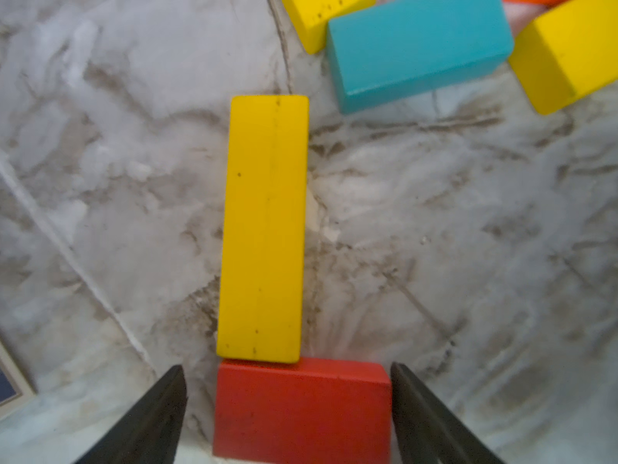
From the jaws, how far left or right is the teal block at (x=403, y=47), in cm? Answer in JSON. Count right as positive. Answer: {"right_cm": 4.0}
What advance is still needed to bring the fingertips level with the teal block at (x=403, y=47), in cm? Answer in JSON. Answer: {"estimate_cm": 4.9}
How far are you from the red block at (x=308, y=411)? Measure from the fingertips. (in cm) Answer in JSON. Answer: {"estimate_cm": 1.2}
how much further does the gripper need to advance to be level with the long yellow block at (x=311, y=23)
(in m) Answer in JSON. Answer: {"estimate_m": 0.058}
